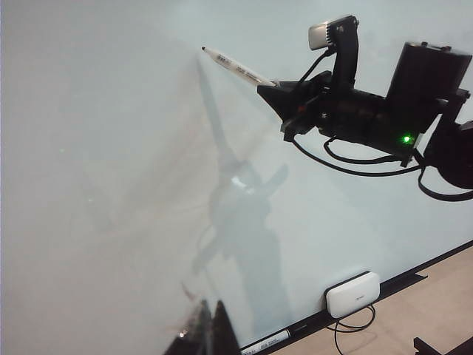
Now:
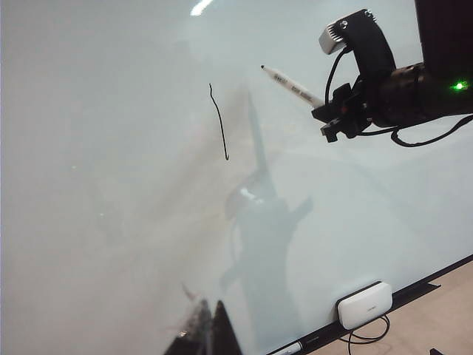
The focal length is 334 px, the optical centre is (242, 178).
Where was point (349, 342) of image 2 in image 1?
[336, 330]
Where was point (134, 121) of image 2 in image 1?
[123, 106]
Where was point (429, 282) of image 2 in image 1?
[417, 273]
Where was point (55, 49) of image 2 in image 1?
[41, 28]
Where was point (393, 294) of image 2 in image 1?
[381, 284]
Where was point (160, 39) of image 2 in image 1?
[151, 21]
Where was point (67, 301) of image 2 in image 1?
[54, 288]
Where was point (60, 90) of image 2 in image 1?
[46, 71]
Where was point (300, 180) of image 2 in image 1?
[292, 169]
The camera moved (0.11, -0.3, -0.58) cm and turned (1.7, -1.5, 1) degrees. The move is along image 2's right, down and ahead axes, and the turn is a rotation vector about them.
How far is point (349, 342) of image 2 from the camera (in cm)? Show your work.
Match in image 1: (336, 330)
Lens distortion: small
Without the rotation = (336, 330) rotated by (-1.7, 1.5, -1) degrees = (350, 342)
Parallax in x = 350 − 349 = 1 px, too small to triangulate
Depth ≈ 153.2 cm
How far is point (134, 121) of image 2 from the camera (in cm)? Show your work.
Match in image 1: (123, 106)
Lens distortion: small
Without the rotation = (123, 106) rotated by (-1.7, 1.5, -1) degrees = (132, 119)
Parallax in x = 132 − 134 = -2 px, too small to triangulate
Depth ≈ 48.5 cm
